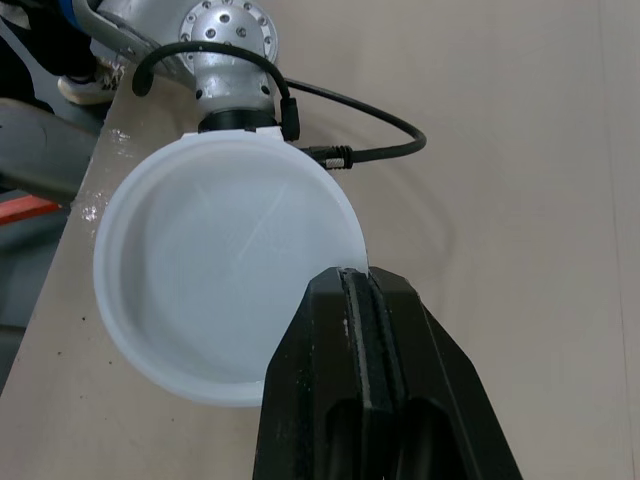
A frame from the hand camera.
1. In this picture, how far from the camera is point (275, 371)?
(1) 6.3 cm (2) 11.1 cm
(1) 6.3 cm
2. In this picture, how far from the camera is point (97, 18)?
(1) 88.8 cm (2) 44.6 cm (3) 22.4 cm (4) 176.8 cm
(3) 22.4 cm
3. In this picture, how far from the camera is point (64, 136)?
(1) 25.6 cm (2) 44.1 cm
(2) 44.1 cm
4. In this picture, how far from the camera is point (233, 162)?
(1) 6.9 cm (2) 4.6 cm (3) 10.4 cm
(3) 10.4 cm
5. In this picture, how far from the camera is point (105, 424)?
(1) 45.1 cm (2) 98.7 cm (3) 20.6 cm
(3) 20.6 cm
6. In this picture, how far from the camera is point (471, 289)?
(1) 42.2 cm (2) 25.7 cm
(2) 25.7 cm
